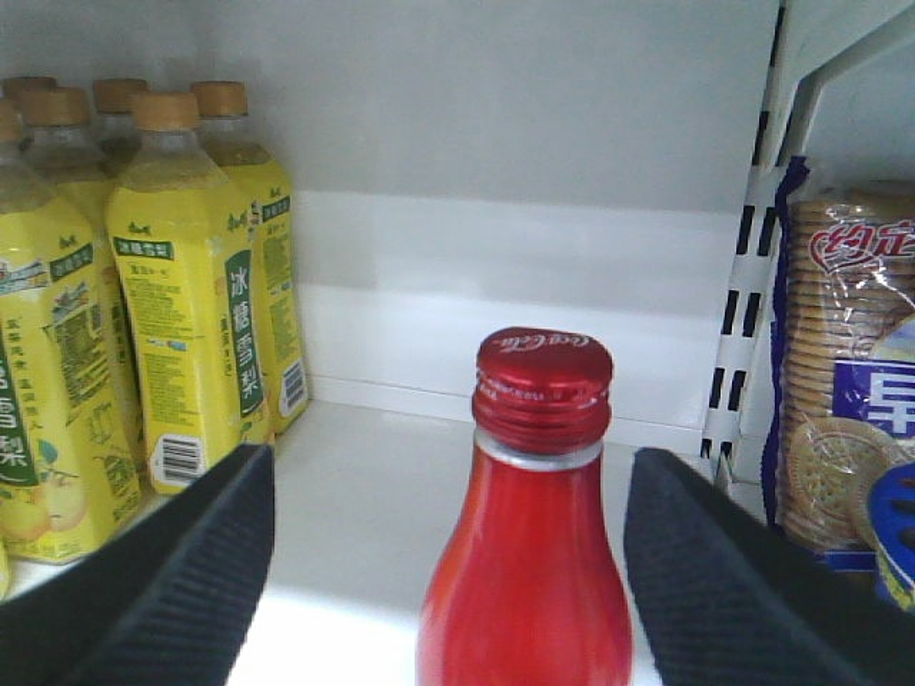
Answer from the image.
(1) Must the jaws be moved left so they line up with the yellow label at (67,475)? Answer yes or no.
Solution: yes
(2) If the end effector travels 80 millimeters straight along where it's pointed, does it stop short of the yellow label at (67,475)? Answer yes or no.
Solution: yes
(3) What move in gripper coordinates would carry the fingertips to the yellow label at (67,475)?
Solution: left 183 millimeters; down 117 millimeters; forward 186 millimeters
